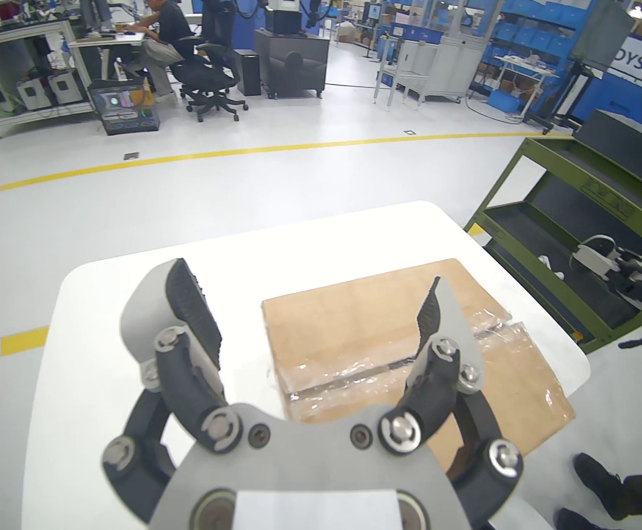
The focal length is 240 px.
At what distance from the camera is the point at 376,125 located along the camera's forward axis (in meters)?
2.822

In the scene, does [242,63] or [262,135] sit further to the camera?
[242,63]

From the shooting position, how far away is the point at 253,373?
39.6 centimetres

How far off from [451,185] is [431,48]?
2.283m

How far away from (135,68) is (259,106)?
4.534 feet

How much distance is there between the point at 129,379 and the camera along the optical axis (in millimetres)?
369

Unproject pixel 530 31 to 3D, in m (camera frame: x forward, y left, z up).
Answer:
(3.561, -3.808, 4.101)

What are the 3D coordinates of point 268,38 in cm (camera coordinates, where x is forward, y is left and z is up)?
(266.1, 52.1, 268.1)

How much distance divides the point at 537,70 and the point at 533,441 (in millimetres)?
5522

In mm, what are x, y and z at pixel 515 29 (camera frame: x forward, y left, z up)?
(3712, -3640, 4247)

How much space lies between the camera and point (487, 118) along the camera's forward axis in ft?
11.692

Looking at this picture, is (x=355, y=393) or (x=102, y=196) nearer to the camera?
(x=355, y=393)

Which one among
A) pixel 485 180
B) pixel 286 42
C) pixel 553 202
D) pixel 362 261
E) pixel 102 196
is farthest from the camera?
pixel 286 42

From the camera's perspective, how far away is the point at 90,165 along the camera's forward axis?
1.726 meters

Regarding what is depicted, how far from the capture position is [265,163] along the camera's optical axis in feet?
6.604

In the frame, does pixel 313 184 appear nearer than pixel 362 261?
No

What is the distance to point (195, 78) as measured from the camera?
7.548 ft

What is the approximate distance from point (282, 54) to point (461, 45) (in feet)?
8.352

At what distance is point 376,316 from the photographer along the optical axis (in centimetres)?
29.4

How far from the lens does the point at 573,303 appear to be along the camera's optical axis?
0.760m

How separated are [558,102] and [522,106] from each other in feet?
1.808

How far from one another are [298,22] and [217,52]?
4.766 ft

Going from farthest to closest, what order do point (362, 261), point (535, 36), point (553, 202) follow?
point (535, 36) > point (553, 202) > point (362, 261)
